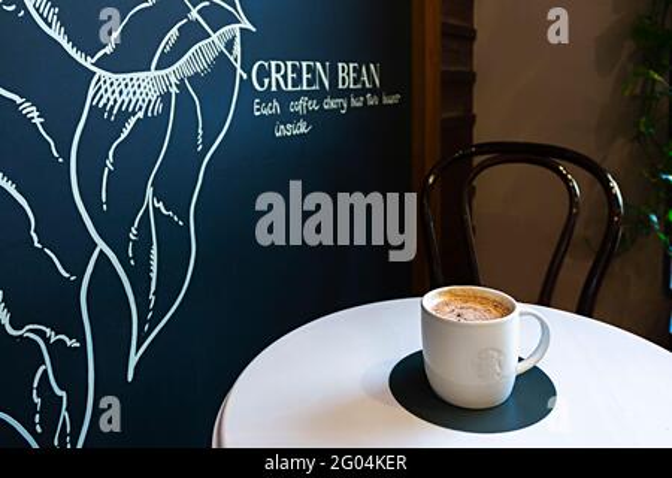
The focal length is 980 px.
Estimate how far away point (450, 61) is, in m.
2.100
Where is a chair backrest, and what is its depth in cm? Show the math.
Pixel: (571, 185)
Opposite edges: (423, 184), (620, 233)
Span in the image = sqrt((620 - 423)^2 + (233 - 184)^2) = 203 px
Physical span: about 31.0 cm
Distance = focal length * physical span / span in the image = 980 * 31.0 / 203 = 149.7 cm
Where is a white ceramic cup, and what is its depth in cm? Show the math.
Pixel: (477, 351)
Opposite edges: (423, 354), (548, 344)
Span in the image = sqrt((548 - 423)^2 + (354 - 344)^2) = 125 px
Physical span: about 11.9 cm
Distance = focal length * physical span / span in the image = 980 * 11.9 / 125 = 93.3 cm
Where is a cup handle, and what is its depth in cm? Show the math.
Pixel: (539, 347)
Opposite edges: (529, 369), (539, 314)
Span in the image = sqrt((539 - 529)^2 + (369 - 314)^2) = 56 px
Physical span: about 5.6 cm
Distance = focal length * physical span / span in the image = 980 * 5.6 / 56 = 98.0 cm
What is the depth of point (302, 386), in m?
1.002
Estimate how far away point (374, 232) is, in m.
1.846
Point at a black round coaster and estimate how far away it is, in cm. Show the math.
Pixel: (471, 420)
Opposite edges: (392, 392), (551, 410)
Span in the image = sqrt((551 - 392)^2 + (410 - 392)^2) = 160 px
Physical span: about 15.8 cm
Distance = focal length * physical span / span in the image = 980 * 15.8 / 160 = 96.8 cm
